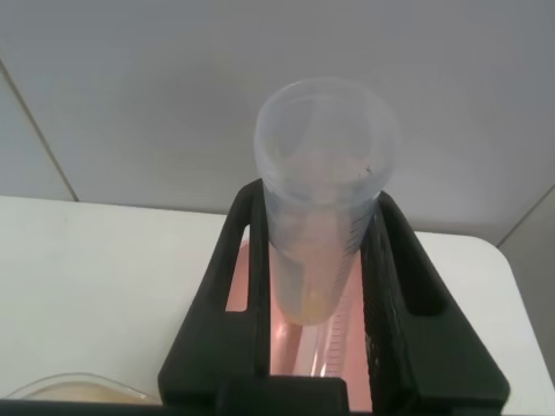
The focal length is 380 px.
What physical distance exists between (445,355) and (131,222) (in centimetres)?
30.4

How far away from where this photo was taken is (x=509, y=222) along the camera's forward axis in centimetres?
33.9

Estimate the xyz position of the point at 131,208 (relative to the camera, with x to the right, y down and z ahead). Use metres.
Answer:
(-0.130, 0.001, 0.336)

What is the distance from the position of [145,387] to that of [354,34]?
0.257 meters

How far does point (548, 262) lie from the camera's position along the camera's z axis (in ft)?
1.279

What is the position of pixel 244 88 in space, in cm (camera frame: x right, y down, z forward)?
(-2.1, -7.6, 23.9)

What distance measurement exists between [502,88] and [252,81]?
15.6 cm

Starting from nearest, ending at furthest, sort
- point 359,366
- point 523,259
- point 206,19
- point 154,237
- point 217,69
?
1. point 206,19
2. point 217,69
3. point 359,366
4. point 154,237
5. point 523,259

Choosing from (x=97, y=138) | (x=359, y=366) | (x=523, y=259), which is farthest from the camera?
(x=523, y=259)

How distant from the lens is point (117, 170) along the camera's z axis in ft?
0.996

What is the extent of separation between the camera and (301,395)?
61 millimetres

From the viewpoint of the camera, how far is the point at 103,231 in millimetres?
320

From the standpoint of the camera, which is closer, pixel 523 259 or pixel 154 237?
pixel 154 237

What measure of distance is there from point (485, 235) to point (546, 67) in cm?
17.8

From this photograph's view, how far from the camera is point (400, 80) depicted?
23.1 centimetres

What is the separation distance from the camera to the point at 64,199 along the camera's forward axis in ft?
1.106

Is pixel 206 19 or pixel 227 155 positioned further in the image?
pixel 227 155

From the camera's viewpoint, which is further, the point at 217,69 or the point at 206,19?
the point at 217,69

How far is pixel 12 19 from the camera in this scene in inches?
8.33

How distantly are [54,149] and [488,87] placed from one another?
310mm

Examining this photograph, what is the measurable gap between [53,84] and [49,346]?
0.178m

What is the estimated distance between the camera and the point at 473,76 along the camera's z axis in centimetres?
22.7

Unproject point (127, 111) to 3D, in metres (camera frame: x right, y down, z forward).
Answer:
(-0.102, -0.066, 0.258)
